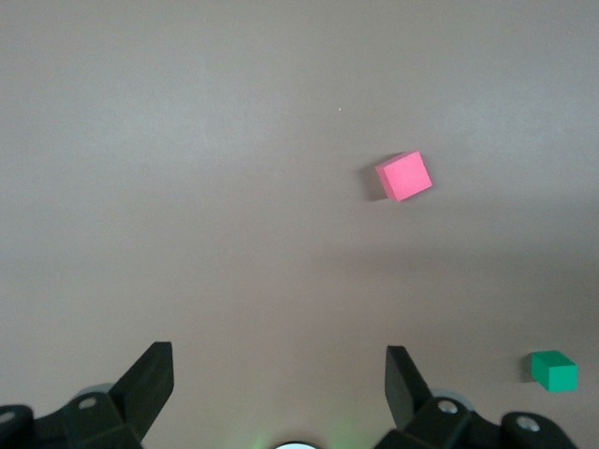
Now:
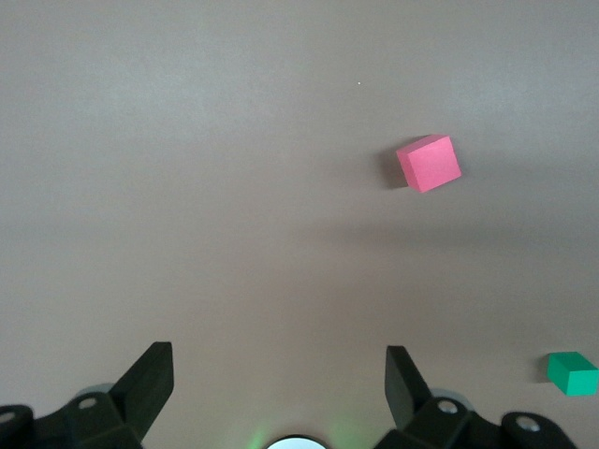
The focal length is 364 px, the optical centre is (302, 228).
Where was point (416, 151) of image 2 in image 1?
[391, 165]
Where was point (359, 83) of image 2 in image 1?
[340, 109]
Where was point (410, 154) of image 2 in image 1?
[386, 168]
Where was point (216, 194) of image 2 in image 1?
[217, 209]
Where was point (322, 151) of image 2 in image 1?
[310, 168]
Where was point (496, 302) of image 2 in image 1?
[476, 303]
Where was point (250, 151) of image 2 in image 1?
[246, 170]
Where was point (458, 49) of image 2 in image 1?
[423, 78]
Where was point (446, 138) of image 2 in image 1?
[417, 154]
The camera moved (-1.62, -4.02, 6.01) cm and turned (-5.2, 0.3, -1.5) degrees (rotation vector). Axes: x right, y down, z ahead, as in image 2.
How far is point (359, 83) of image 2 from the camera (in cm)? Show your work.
Same point in image 1: (340, 109)
Lens distortion: small
Without the rotation = (340, 109) rotated by (5.2, -0.3, 1.5) degrees = (343, 72)
Parallax in x = 343 - 359 = -16 px
Pixels from centre = 343 - 302 = 41 px
Depth = (focal length × move right - pixels from centre × move ahead) / parallax = (364 × (-1.62) - 41 × 6.01) / (-16) = (-589.68 - 246.41) / (-16) = -836.09 / (-16) = 52.3 cm
